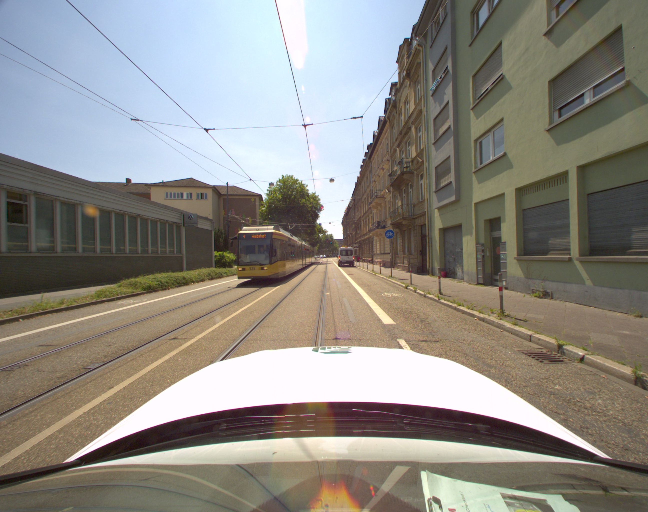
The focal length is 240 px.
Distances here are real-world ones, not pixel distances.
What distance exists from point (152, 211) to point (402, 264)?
68.0 feet

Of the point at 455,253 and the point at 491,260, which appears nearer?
the point at 491,260

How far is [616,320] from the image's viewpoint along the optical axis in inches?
192

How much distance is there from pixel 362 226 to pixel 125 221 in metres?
34.9

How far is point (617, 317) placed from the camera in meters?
5.05

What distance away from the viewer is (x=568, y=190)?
6.47m

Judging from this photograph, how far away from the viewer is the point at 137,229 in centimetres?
1736

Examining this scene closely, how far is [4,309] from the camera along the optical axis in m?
7.62

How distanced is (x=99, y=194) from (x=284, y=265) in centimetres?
1181

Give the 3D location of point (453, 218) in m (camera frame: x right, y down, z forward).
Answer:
(6.38, -1.84, 12.42)

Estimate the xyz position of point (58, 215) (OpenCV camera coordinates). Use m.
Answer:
(-13.69, -1.94, 12.28)

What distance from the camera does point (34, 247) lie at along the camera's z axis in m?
11.2

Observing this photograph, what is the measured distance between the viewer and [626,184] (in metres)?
5.38

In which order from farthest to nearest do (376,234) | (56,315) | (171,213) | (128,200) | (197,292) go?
(376,234) → (171,213) → (128,200) → (197,292) → (56,315)

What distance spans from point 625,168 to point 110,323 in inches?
487

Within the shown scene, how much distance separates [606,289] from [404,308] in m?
4.55

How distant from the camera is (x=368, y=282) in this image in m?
13.5

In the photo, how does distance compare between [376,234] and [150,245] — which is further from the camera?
[376,234]

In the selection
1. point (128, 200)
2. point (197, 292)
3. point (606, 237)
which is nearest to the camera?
point (606, 237)

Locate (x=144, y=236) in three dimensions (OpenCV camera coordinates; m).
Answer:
(-13.74, -1.34, 18.14)

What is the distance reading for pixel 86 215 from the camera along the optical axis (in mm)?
13850

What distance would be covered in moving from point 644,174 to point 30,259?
69.4 feet
